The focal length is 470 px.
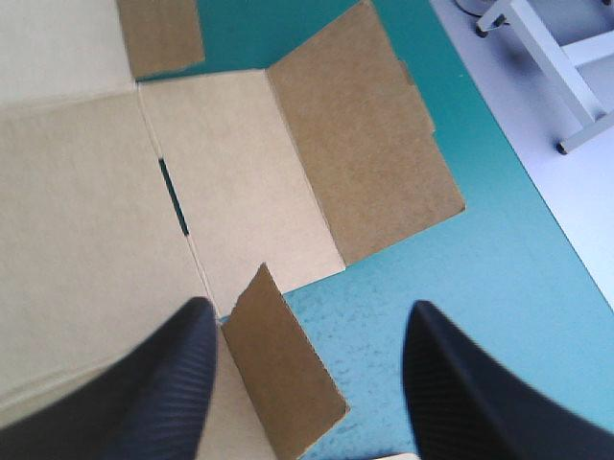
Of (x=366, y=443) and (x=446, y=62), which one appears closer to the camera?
(x=366, y=443)

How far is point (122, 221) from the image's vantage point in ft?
1.04

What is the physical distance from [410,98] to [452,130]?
0.546ft

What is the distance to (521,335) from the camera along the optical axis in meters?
0.40

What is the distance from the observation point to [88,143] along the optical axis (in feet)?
1.08

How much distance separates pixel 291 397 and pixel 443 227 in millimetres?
220

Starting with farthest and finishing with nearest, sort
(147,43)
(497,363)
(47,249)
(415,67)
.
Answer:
(415,67)
(147,43)
(47,249)
(497,363)

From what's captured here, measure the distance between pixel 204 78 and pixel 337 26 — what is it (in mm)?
113

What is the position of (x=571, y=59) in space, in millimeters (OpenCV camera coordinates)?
(616, -343, 1109)

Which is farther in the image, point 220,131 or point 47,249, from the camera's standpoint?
point 220,131

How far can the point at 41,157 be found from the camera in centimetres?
31.4

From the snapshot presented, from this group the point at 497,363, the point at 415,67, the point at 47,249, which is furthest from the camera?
the point at 415,67

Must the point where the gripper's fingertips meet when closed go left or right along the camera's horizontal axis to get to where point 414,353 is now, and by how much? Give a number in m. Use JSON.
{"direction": "right", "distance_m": 0.024}

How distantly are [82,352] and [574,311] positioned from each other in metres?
0.41

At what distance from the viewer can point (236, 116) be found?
38.2cm

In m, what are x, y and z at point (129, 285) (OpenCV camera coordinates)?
(-0.112, 0.050, 0.304)

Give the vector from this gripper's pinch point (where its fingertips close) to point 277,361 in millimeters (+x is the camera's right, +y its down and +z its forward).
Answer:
(-17, 54, 144)

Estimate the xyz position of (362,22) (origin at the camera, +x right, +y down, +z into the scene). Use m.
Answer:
(0.040, -0.132, 0.339)

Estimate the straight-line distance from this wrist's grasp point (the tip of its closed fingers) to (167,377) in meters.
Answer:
0.05

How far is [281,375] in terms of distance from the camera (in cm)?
26.7

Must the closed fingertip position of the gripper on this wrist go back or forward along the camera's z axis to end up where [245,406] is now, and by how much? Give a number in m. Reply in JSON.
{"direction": "forward", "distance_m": 0.181}

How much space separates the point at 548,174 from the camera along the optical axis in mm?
1194

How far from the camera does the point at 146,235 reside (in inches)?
12.56

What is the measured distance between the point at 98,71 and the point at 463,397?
1.150 ft

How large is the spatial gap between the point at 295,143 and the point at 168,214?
12.1 centimetres

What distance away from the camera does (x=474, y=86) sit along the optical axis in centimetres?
50.4
